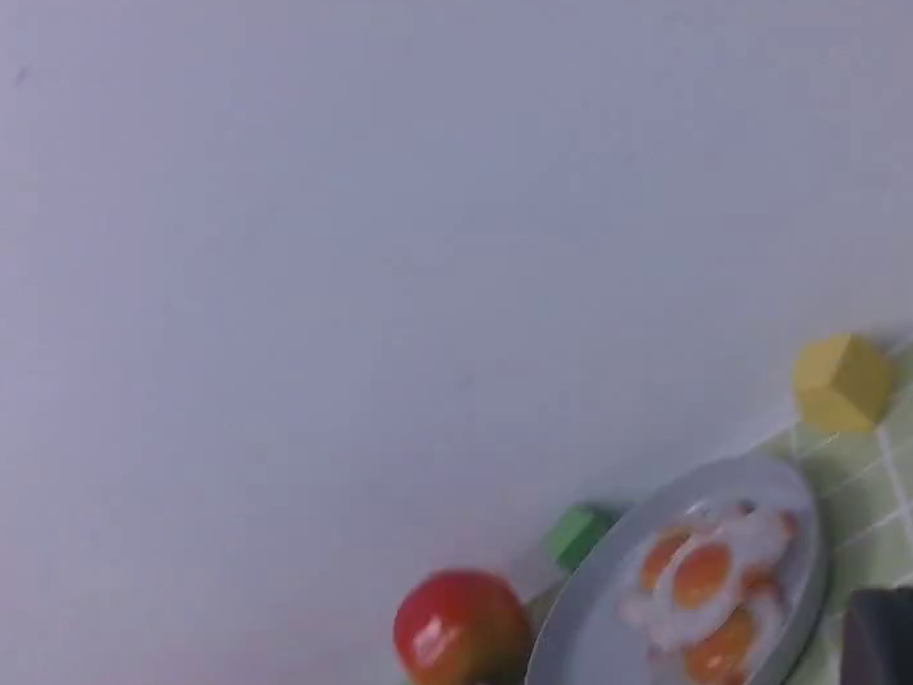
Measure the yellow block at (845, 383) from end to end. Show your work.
Real size: about 4.6 cm
Edges: (793, 383), (892, 383)
Size in pixels = 892 - 793 = 99 px
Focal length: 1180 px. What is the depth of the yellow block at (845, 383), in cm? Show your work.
Depth = focal length * real size / size in pixels = 1180 * 4.6 / 99 = 54.8 cm
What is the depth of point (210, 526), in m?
0.719
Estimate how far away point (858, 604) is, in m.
0.106
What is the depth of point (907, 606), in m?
0.104
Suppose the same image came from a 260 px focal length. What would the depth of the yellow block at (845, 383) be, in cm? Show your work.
Depth = focal length * real size / size in pixels = 260 * 4.6 / 99 = 12.1 cm
